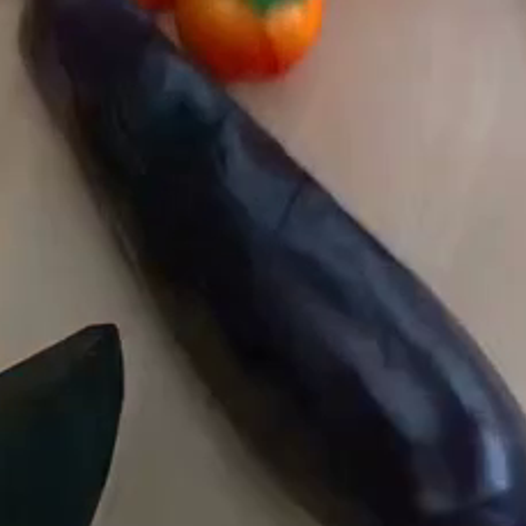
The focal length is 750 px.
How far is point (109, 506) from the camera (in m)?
0.15
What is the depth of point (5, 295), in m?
0.16
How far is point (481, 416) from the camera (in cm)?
12.4
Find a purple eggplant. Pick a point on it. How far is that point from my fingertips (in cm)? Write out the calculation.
Where the fingertips would meet: at (351, 367), depth: about 10.9 cm
Purple eggplant: at (354, 380), depth: about 12.3 cm
Ahead = object depth - fingertip depth = 12.3 - 10.9 = 1.4 cm
Right of the fingertips: about 0.2 cm
Down from the fingertips: about 0.5 cm
Distance = sqrt(ahead^2 + right^2 + down^2) = sqrt(1.4^2 + 0.2^2 + 0.5^2) = 1.5 cm
